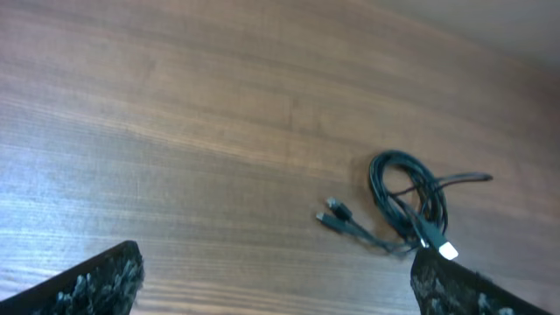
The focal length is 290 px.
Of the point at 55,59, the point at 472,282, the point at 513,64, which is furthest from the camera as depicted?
the point at 513,64

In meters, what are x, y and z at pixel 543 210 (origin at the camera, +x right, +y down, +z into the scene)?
(0.380, 0.075, 0.405)

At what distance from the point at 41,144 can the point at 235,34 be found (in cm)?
24.8

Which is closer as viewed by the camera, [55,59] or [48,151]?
[48,151]

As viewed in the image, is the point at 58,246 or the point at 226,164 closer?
the point at 58,246

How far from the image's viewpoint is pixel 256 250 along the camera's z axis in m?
0.254

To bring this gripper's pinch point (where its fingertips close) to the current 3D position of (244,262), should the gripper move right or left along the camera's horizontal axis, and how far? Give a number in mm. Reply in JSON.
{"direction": "left", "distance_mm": 30}

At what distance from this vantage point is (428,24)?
553 millimetres

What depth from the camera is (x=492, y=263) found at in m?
0.332

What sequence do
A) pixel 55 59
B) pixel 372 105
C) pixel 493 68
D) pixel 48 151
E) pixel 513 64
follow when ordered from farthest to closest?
pixel 513 64
pixel 493 68
pixel 372 105
pixel 55 59
pixel 48 151

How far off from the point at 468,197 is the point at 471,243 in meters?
0.064

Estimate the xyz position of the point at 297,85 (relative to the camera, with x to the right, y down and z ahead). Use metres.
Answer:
(0.021, -0.094, 0.365)

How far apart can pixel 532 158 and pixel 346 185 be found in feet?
1.194

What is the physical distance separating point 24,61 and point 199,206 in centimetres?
21.8

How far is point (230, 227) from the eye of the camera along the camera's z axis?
257mm

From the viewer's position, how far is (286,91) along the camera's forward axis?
354 mm

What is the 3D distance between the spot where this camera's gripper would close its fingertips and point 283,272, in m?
0.172

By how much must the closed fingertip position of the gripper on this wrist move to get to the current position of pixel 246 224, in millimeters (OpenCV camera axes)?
(-31, 27, 167)

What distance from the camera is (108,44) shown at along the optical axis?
0.998ft

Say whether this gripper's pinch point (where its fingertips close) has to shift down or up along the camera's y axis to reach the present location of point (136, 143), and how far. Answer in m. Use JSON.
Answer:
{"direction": "up", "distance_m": 0.047}

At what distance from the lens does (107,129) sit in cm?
26.2

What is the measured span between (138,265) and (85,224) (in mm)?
168

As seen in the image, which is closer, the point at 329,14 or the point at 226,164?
the point at 226,164

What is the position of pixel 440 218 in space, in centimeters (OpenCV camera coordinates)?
(18.4, 6.9, 32.5)

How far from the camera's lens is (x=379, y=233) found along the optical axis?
0.992 ft

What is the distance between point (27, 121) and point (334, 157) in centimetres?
29.7

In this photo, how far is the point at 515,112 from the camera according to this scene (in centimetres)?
50.6
